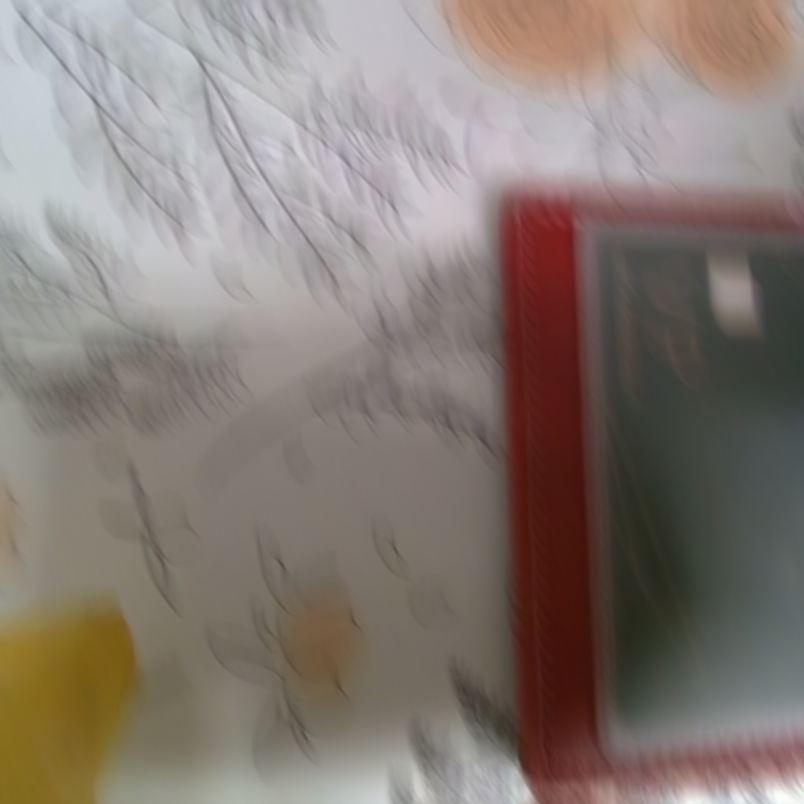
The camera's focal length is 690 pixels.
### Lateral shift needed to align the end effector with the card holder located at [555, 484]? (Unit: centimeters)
That's 1.4 cm to the right.

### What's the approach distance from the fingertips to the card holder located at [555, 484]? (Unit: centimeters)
3.0 cm from the fingertips.

